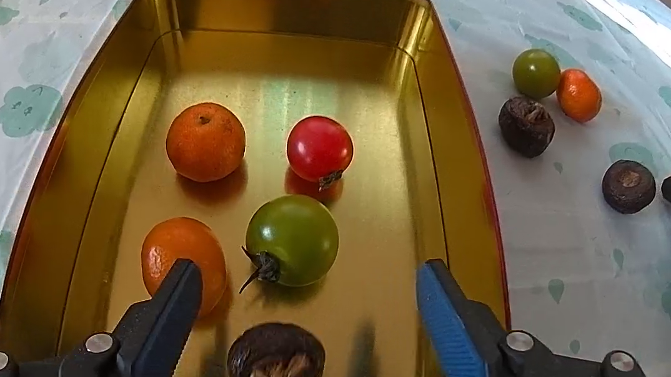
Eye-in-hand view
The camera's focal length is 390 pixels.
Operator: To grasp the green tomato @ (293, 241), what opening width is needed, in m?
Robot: Approximately 0.035 m
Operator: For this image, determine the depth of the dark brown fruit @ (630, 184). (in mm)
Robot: Approximately 182 mm
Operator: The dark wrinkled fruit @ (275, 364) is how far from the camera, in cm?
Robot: Approximately 12.1 cm
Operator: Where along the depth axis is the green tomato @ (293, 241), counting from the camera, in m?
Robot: Approximately 0.138 m
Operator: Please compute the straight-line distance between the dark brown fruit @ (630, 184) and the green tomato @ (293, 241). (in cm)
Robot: Approximately 21.5 cm
